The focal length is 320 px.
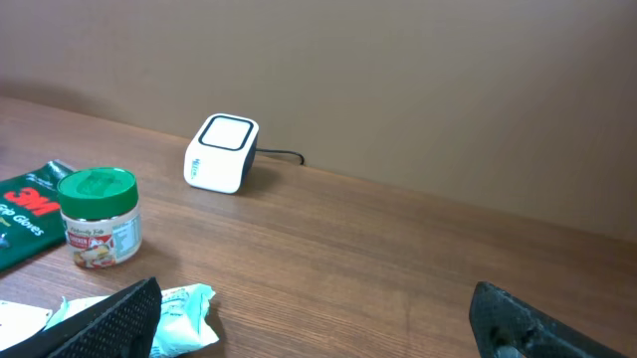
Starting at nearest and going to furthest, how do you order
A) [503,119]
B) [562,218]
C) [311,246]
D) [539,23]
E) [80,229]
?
[80,229] → [311,246] → [539,23] → [503,119] → [562,218]

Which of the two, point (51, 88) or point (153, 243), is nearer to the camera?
point (153, 243)

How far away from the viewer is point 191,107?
64.4 centimetres

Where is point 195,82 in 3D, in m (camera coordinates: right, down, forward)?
(-0.231, -0.185, 0.620)

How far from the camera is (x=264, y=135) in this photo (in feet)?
2.10

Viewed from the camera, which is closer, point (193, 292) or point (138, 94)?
point (193, 292)

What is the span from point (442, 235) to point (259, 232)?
280mm

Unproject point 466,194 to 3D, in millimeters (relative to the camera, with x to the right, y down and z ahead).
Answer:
(286, 31, 611)

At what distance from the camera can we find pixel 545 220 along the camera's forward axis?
0.60m

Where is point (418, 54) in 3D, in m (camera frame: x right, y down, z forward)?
(0.169, -0.203, 0.527)

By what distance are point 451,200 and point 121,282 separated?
544mm

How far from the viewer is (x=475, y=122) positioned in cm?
55.5

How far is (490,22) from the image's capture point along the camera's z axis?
0.49 meters

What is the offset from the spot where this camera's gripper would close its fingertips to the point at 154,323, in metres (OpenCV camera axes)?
(-0.046, 0.007, -0.003)

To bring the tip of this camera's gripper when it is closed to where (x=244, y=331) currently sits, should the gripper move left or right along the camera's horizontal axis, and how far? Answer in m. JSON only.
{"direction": "left", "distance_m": 0.064}

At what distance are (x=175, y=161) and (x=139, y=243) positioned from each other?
0.24 metres

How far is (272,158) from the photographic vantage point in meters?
0.65

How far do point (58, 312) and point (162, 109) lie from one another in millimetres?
485

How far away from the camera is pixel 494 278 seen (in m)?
0.42

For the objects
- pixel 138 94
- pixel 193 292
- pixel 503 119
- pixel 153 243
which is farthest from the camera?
pixel 138 94

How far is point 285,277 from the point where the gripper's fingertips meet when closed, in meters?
0.28

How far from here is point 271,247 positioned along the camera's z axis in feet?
1.32

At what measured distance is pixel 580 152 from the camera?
1.777 ft

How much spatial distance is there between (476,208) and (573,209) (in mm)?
171

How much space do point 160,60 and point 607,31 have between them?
0.74 metres

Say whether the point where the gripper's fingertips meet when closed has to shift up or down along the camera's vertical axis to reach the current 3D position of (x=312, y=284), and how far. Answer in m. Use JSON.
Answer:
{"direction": "down", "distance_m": 0.083}

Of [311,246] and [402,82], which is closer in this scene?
[311,246]
